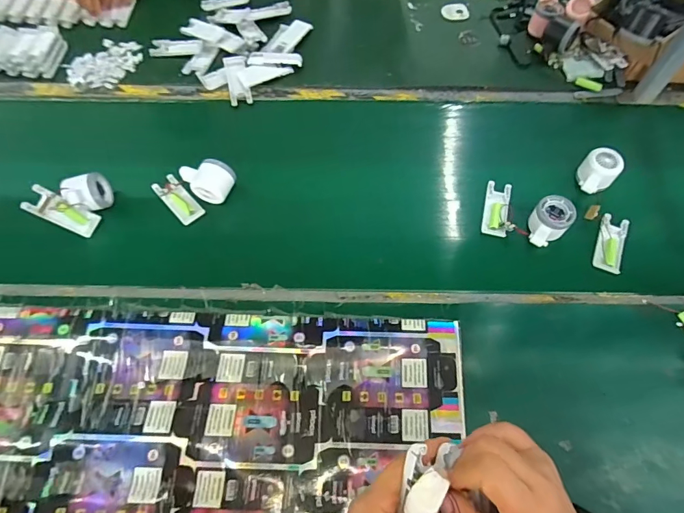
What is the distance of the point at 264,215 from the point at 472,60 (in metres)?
0.56

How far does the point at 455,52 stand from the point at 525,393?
72.3 centimetres

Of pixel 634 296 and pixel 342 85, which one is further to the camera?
pixel 342 85

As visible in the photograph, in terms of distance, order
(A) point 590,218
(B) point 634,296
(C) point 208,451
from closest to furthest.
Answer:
(C) point 208,451
(B) point 634,296
(A) point 590,218

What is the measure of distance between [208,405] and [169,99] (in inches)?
24.01

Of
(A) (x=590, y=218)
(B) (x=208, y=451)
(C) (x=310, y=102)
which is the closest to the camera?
(B) (x=208, y=451)

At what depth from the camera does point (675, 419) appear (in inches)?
20.82

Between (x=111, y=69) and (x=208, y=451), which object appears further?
(x=111, y=69)

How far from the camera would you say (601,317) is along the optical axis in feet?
1.91

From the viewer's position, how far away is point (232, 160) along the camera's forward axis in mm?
875

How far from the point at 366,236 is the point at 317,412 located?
1.354 ft

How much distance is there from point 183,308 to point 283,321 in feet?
0.50

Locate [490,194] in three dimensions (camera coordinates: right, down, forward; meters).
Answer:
(0.267, -0.111, 0.719)

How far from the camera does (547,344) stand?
575mm

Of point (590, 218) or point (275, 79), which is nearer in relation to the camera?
point (590, 218)

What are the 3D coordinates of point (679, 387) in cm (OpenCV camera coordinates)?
(47.5, 18.4, 54.6)

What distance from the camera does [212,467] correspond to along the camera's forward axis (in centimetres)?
53.2

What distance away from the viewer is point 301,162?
0.88 metres

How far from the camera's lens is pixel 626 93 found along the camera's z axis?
84.2 cm

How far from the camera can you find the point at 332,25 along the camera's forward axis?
2.968ft

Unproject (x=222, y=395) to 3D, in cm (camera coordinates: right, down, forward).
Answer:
(-16.1, 19.0, 57.4)

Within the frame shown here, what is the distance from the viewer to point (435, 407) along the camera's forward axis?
0.55m

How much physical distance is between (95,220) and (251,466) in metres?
0.48
